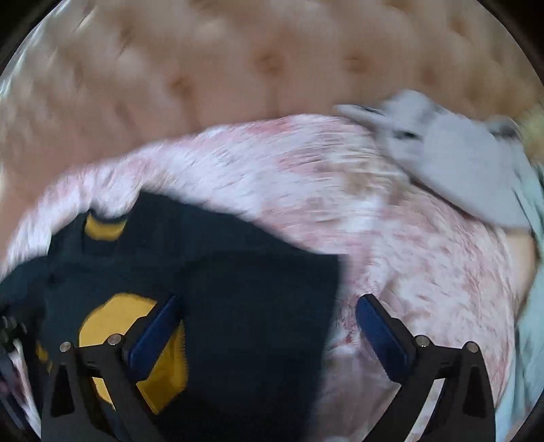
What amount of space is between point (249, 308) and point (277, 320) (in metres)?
0.016

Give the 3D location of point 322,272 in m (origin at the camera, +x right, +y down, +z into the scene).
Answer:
(0.031, 0.023, 0.117)

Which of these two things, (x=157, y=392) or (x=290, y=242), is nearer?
(x=157, y=392)

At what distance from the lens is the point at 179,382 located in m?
0.083

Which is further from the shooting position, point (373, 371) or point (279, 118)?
point (279, 118)

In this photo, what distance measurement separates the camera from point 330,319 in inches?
4.04

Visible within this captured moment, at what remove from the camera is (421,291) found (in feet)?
0.361

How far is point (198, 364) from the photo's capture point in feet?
0.290

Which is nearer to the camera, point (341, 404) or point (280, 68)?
point (341, 404)

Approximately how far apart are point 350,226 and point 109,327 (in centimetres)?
17.6

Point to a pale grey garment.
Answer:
(469, 177)

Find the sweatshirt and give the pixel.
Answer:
(238, 306)

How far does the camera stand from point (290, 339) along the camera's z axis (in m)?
0.096

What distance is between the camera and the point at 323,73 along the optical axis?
23.4 centimetres

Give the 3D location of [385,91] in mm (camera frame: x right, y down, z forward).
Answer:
(186, -228, 240)

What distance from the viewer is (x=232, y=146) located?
23.2 centimetres

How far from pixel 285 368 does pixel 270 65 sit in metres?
0.337

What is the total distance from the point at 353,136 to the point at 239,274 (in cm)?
20.8

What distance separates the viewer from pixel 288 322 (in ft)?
0.326

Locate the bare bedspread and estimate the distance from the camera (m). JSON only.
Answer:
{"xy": [391, 238], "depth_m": 0.134}
